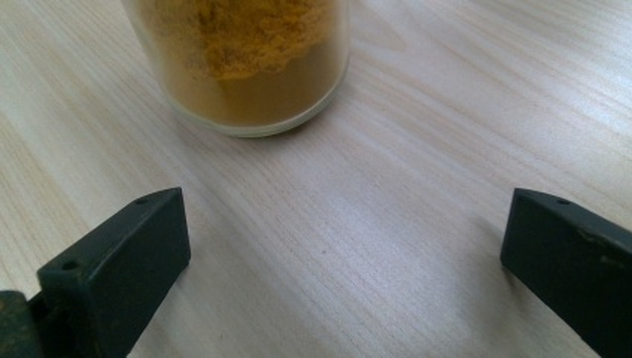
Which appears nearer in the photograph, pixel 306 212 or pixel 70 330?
pixel 70 330

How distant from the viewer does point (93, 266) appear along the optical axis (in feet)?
0.20

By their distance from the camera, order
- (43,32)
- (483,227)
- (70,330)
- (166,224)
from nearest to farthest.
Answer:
(70,330)
(166,224)
(483,227)
(43,32)

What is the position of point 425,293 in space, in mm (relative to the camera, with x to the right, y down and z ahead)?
(43, 44, 126)

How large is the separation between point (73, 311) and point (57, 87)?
0.17 meters

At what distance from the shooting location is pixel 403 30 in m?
0.19

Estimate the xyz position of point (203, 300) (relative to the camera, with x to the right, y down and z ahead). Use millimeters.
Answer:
(-44, 47, 126)

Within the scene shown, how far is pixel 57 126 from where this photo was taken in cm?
16.5

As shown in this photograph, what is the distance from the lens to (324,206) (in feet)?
0.47

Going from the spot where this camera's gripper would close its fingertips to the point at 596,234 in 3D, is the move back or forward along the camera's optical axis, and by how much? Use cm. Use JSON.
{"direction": "back", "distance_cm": 4.3}

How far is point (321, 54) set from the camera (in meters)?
0.13

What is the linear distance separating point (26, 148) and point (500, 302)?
0.739 ft

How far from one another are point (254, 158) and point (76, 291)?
10.1cm

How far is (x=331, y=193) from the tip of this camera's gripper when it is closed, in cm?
3.3

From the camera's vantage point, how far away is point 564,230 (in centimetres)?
7.6

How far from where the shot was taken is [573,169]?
14.8 centimetres

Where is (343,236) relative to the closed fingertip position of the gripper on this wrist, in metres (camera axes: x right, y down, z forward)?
(0.003, 0.018, 0.024)

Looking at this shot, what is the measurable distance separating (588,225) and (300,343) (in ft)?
0.31

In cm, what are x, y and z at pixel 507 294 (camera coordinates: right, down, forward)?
(7.5, 4.5, 12.5)

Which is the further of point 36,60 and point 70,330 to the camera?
point 36,60

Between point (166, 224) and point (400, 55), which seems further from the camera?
point (400, 55)

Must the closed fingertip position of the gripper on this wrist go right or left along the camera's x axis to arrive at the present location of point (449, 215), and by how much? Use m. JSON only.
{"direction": "right", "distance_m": 0.049}

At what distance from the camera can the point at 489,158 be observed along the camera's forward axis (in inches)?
5.97

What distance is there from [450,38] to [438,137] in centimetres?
7.2

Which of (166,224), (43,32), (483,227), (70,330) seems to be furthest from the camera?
(43,32)

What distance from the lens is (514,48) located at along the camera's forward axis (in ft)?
0.60
